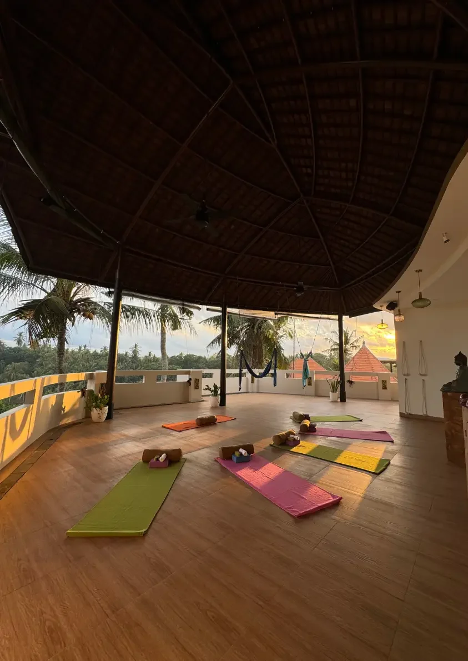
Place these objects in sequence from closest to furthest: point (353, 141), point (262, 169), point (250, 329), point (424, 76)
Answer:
1. point (424, 76)
2. point (353, 141)
3. point (262, 169)
4. point (250, 329)

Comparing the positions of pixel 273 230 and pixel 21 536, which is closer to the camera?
pixel 21 536

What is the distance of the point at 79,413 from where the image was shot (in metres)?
6.82

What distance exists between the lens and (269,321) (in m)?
17.9

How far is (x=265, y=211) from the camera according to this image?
7598mm

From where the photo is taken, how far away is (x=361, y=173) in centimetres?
550

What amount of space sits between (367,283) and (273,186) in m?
5.18

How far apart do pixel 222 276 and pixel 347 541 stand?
8483mm

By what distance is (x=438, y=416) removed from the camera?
6.77 metres

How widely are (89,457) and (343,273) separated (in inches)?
386

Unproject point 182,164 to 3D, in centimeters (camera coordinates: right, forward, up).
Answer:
(-116, 608, 371)

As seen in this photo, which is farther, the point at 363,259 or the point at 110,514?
the point at 363,259

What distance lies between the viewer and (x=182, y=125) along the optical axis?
17.4 ft

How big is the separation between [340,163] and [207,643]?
268 inches

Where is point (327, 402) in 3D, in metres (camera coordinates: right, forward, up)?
(3.56, 10.36, -2.76)

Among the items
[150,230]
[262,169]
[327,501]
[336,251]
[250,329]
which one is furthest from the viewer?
[250,329]

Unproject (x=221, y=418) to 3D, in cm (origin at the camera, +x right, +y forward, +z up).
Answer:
(-32, 713, -231)

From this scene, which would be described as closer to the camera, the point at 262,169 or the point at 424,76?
the point at 424,76

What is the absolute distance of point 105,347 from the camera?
23516 millimetres

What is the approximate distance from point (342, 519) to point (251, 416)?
16.9 feet

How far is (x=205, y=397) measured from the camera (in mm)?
11633

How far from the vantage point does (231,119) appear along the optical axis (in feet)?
17.6

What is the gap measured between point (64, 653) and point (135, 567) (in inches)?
23.2
